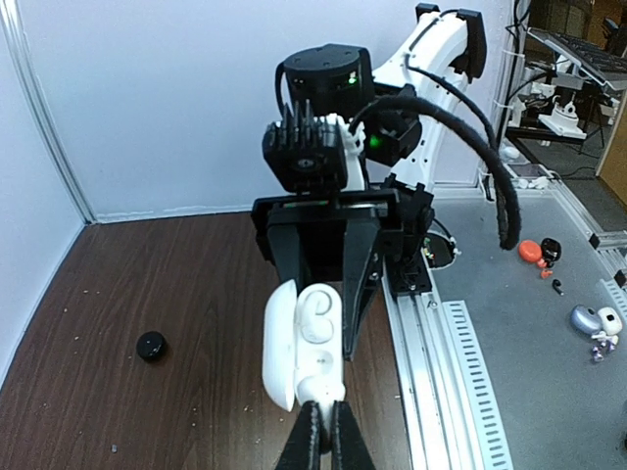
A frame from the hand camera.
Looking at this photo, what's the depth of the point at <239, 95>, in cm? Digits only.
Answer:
58.3
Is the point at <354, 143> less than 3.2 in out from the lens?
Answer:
No
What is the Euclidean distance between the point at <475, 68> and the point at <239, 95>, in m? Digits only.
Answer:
0.427
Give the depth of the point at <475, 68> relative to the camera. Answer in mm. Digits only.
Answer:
391
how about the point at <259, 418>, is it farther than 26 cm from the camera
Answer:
Yes
